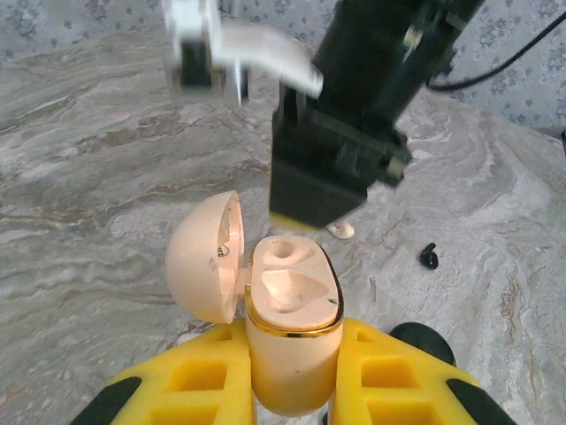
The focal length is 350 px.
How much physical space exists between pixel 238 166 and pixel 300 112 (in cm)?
22.0

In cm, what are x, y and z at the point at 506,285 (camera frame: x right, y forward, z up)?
(20.2, 31.7, -6.7)

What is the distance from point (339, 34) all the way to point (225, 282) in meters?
0.136

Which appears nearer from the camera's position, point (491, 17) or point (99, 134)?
point (99, 134)

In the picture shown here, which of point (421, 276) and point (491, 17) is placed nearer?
point (421, 276)

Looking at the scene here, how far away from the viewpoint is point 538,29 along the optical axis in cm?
56.1

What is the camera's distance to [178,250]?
69 mm

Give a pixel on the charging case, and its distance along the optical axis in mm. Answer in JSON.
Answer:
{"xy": [292, 336], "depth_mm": 67}

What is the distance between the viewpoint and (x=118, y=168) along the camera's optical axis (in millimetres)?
332

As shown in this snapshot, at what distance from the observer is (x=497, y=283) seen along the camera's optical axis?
1.040ft

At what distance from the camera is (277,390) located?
0.072m

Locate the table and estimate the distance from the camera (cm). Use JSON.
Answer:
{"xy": [424, 199], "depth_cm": 38.5}

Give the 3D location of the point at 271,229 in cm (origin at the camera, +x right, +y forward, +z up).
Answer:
(-1.5, 31.3, -1.5)

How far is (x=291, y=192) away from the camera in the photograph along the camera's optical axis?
19.0 centimetres

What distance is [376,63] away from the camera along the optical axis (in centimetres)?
15.7

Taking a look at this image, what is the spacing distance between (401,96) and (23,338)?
10.27 inches

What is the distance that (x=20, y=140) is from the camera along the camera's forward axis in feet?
1.098

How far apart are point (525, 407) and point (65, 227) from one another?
368 millimetres

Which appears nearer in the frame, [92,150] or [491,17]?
[92,150]
